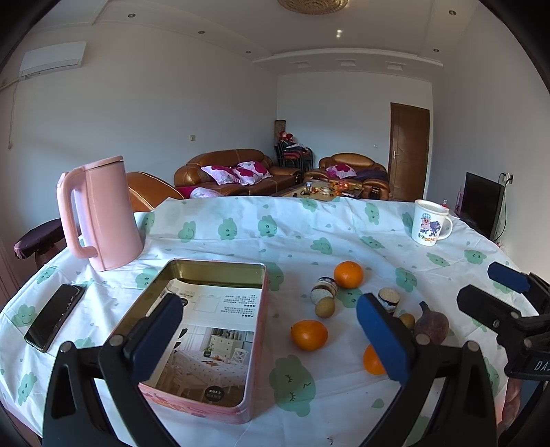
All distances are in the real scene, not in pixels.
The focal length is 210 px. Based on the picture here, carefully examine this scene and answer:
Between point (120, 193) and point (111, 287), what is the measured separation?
7.12 inches

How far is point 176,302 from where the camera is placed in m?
0.097

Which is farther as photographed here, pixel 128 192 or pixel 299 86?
pixel 299 86

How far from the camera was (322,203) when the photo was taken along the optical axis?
1.726ft

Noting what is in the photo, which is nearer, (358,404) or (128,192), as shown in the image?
(358,404)

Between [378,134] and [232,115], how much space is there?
9.541ft

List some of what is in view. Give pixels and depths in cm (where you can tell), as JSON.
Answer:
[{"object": "pink kettle", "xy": [99, 213], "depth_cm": 29.6}, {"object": "open pink tin box", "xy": [213, 330], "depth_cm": 23.0}, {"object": "black phone", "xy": [55, 322]}]

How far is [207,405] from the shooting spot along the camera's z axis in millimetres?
108

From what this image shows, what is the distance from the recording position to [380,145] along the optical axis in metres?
3.624

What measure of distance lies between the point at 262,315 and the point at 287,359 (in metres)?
0.057

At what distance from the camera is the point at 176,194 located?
49.01 inches

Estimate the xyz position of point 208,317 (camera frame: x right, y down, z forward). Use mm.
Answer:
(-78, 106, 249)

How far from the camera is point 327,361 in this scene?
0.189 metres

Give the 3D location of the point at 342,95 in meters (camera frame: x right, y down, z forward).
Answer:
(1.564, -2.986, 3.567)

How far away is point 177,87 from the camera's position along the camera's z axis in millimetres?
2155

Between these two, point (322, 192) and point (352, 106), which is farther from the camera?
point (352, 106)

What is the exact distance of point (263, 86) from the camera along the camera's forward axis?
12.154 ft

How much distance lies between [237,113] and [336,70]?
2.452m
